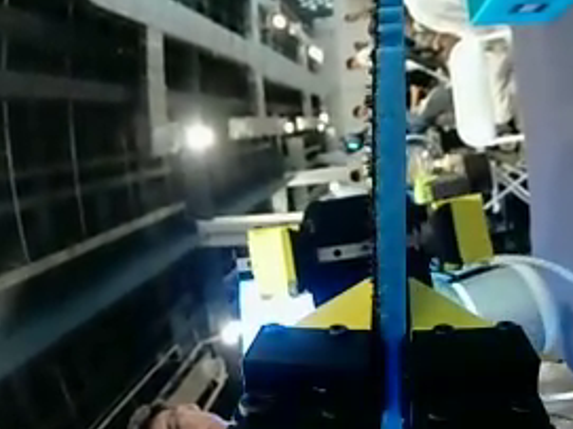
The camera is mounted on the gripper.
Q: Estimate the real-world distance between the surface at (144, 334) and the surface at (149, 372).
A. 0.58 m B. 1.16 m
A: A.
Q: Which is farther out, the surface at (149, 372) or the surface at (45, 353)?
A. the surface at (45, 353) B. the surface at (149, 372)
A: B.
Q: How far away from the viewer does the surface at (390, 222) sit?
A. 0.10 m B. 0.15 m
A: A.
